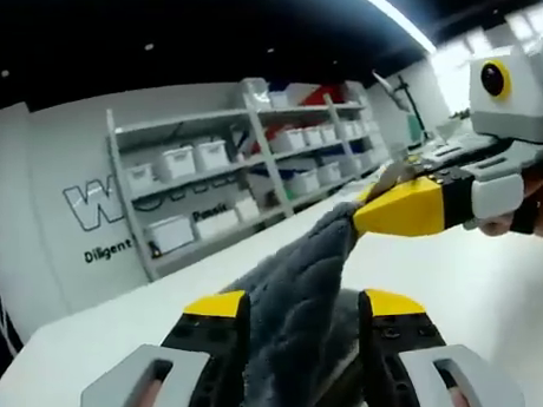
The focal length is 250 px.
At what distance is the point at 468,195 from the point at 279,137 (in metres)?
3.095

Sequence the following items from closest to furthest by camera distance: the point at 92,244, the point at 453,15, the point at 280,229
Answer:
the point at 280,229 < the point at 92,244 < the point at 453,15

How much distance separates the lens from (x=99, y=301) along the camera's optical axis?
1.901 metres

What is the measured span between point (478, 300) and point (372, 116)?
217.65 inches

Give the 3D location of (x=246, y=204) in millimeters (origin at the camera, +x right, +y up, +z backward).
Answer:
(-278, -14, -2743)

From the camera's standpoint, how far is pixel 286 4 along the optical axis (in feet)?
7.224

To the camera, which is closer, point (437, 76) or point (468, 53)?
point (468, 53)

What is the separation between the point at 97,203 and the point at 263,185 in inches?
82.42

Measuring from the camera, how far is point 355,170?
3.572 metres

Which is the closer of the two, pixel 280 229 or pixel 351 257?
pixel 351 257

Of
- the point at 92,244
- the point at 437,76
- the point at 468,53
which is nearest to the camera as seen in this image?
the point at 92,244

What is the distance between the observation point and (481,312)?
0.488ft

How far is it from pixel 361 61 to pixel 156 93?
3.901m

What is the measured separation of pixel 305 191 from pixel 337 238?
3106 mm

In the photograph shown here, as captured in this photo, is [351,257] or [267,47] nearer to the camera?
[351,257]

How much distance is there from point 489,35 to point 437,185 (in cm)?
629.4

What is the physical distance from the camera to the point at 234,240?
2923 millimetres

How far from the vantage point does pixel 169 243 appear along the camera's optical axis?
7.064 feet

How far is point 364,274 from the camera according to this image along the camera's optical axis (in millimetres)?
348

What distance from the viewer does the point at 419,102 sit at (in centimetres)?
478.3

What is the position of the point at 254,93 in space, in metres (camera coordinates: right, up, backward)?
(-0.226, 1.298, -2.794)

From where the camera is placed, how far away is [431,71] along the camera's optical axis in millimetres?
4341

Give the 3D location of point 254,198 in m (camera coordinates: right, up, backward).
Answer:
(-0.217, 0.058, -3.172)
